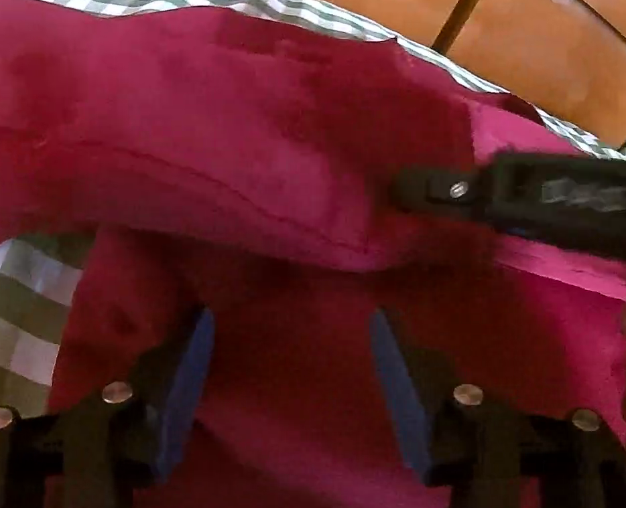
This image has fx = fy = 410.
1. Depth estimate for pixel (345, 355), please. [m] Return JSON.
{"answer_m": 0.139}
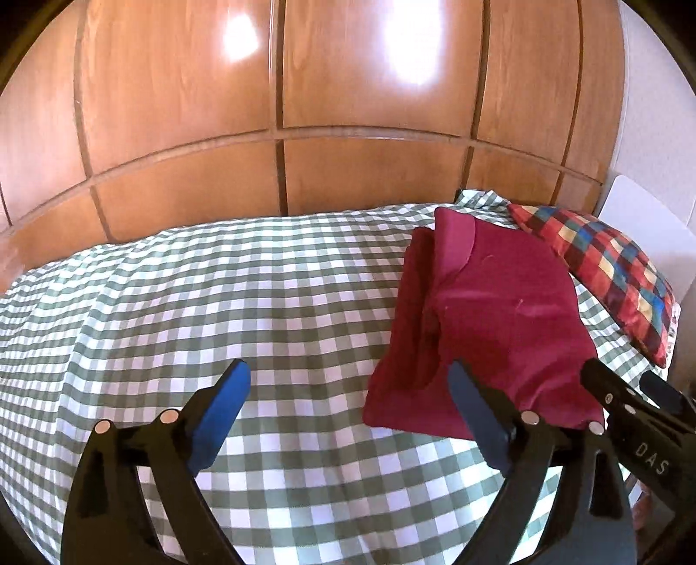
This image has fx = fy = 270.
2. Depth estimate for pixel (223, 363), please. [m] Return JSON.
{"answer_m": 0.214}
